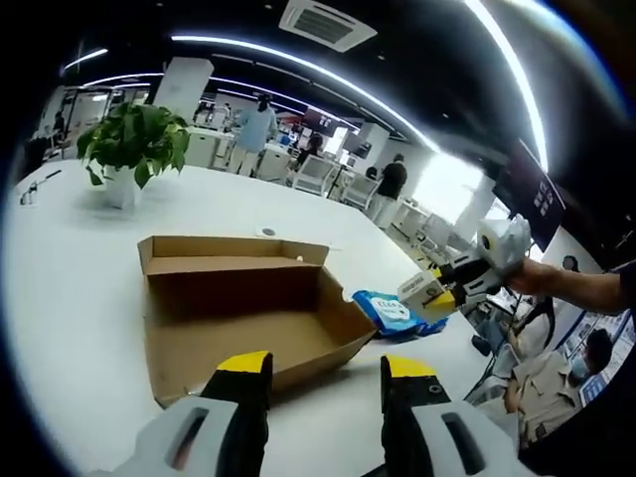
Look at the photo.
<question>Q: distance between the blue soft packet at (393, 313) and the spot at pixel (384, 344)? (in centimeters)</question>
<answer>7.1 centimeters.</answer>
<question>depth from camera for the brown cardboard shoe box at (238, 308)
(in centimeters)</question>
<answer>31.0 centimeters.</answer>
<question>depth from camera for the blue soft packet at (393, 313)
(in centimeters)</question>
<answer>42.9 centimeters.</answer>
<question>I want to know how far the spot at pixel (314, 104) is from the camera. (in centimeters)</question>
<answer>473.4 centimeters.</answer>
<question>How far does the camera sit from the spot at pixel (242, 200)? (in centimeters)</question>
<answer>69.6 centimeters.</answer>
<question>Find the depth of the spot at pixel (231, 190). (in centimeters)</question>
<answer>73.4 centimeters.</answer>
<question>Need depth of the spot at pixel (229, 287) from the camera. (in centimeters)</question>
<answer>27.6 centimeters.</answer>
